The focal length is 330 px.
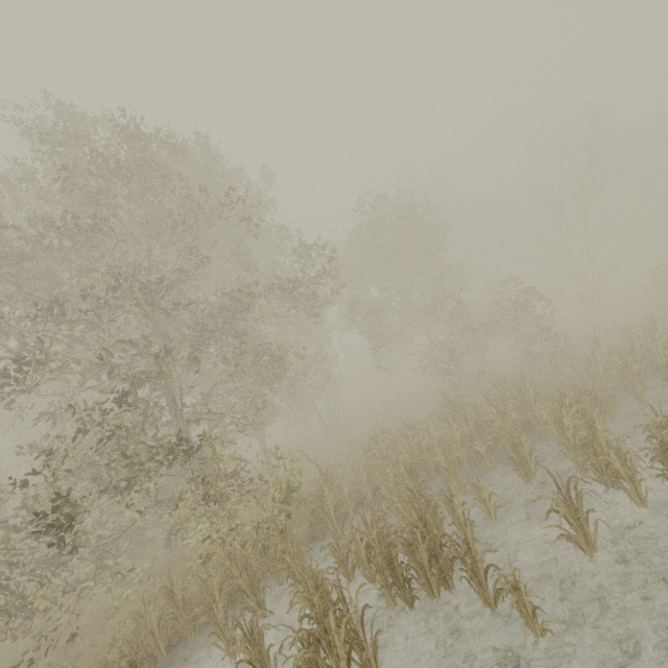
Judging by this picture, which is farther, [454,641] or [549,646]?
[454,641]

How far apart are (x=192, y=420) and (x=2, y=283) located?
17.3ft

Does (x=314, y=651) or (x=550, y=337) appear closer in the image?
(x=314, y=651)

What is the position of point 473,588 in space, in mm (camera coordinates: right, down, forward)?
(2438, 4447, 5844)

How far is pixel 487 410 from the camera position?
10.8 metres

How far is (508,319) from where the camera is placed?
16422mm

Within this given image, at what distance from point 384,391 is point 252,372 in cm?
1908

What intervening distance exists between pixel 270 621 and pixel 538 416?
31.5 feet

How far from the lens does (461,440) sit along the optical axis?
1048 centimetres

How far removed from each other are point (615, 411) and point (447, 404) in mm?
4742

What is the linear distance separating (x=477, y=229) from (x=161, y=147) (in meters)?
31.5

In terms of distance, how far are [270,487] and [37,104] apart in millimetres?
12345

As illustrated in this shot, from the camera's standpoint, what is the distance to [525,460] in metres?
8.67

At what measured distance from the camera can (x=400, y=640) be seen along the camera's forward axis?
19.9 feet

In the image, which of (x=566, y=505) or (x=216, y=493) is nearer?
(x=566, y=505)

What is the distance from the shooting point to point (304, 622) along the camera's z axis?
7375mm

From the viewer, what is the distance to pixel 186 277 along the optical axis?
9078 mm

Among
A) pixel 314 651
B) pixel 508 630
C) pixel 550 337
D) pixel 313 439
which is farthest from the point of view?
pixel 313 439

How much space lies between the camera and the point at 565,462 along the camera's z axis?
29.0ft

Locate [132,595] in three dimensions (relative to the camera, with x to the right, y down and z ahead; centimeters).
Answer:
(-439, 568, 726)

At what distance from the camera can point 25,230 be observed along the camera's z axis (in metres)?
8.65

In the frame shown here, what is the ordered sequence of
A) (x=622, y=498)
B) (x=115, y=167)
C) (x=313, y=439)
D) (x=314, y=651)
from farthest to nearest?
(x=313, y=439)
(x=115, y=167)
(x=622, y=498)
(x=314, y=651)

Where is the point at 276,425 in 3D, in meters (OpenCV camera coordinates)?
(-5.35, 8.43, 30.84)
